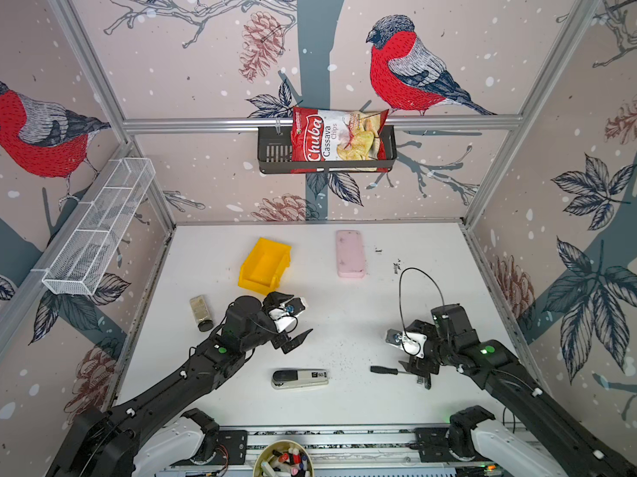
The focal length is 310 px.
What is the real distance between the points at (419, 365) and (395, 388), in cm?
16.8
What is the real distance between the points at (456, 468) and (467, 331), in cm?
35.5
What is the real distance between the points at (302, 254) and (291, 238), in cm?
14.5
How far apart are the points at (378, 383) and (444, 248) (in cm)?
57.7
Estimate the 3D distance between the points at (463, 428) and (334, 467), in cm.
30.2
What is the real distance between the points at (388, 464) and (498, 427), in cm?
26.2
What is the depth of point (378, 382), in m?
0.850
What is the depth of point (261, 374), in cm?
86.4
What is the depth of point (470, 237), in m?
1.241
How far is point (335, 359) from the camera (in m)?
0.888
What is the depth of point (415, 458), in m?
0.738
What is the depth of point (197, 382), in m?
0.535
